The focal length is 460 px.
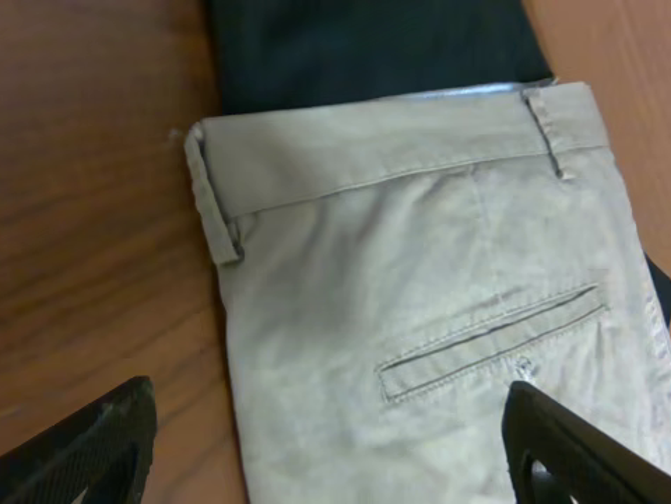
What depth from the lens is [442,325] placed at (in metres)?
0.177

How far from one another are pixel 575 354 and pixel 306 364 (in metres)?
0.133

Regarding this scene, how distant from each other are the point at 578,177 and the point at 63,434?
0.780 ft

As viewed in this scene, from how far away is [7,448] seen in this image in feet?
0.399

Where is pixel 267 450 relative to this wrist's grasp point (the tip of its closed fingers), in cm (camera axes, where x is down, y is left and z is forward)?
(3.2, 2.1, 5.7)

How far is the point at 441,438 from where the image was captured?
16.9cm

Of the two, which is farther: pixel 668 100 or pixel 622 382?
pixel 668 100

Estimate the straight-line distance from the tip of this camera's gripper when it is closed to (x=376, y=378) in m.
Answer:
0.071

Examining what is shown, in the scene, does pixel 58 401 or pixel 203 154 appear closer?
pixel 58 401

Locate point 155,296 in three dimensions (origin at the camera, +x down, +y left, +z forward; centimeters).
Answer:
(1.5, 6.0, 15.1)

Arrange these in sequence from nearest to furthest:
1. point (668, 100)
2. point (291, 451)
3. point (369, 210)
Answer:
point (291, 451) → point (369, 210) → point (668, 100)

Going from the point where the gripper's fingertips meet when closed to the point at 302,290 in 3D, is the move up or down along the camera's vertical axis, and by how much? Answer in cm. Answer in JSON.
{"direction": "up", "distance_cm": 2.1}

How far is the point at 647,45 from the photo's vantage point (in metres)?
0.295

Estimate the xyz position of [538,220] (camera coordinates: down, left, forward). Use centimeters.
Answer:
(-1.5, -9.4, 21.0)

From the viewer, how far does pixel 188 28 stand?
176 mm

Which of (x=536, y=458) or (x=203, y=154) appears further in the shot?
(x=203, y=154)

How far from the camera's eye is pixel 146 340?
0.147 meters

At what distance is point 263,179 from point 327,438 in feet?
0.305

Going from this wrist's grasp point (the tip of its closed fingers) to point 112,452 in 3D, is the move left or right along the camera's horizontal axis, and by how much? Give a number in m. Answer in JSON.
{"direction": "left", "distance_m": 0.037}

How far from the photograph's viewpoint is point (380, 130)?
0.187m

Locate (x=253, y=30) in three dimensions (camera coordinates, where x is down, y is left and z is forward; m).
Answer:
(-0.086, 0.032, 0.175)

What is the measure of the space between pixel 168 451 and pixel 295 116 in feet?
0.409

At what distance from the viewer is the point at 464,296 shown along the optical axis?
0.183 metres

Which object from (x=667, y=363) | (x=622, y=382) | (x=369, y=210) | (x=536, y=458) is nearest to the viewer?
(x=536, y=458)

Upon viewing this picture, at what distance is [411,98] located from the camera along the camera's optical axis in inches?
7.99

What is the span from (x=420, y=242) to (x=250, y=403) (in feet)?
0.282

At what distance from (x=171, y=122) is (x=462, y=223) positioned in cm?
12.0
